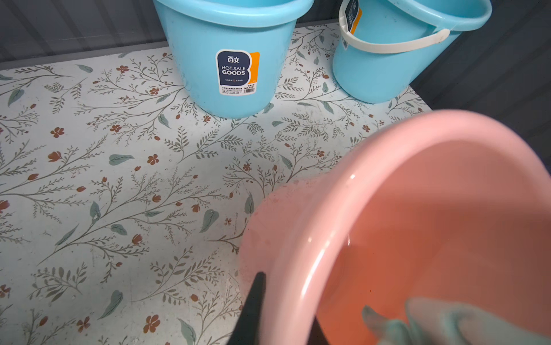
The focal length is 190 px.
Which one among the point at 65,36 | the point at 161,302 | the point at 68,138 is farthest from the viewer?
the point at 65,36

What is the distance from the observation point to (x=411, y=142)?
7.2 centimetres

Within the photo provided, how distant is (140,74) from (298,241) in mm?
434

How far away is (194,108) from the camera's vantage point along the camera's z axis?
346mm

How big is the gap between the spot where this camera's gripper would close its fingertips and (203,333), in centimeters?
19.4

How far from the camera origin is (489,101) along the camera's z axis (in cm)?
41.8

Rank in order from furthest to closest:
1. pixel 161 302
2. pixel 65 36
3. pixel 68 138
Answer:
pixel 65 36 > pixel 68 138 > pixel 161 302

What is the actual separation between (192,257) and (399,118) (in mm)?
479

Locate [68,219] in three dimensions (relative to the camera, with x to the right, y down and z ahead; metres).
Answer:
(-0.262, 0.055, 0.243)

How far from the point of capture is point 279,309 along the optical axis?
2.15 inches

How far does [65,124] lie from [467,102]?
2.588 feet

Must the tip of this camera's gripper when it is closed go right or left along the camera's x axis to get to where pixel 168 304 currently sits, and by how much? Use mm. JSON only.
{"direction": "left", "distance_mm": 126}

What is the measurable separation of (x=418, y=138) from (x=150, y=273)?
0.29 meters

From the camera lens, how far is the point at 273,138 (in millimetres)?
350

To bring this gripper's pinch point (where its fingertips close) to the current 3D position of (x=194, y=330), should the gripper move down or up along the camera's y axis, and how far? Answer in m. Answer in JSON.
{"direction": "down", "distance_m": 0.118}

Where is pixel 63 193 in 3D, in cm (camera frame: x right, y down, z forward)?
(-27.9, 2.6, 25.4)

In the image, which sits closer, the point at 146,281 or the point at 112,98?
the point at 146,281

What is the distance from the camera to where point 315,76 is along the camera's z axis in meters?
0.44

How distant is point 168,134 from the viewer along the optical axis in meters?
0.32

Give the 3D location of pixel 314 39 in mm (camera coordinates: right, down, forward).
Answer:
(101, -321, 500)

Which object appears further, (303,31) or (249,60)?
(303,31)

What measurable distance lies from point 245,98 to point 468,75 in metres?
0.51

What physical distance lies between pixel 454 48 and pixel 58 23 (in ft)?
2.59

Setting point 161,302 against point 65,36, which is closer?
point 161,302

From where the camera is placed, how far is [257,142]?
340 mm

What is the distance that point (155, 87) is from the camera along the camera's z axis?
35.0 centimetres

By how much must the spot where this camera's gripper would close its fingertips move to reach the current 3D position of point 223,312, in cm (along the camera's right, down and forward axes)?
(-6.2, 10.7, 13.7)
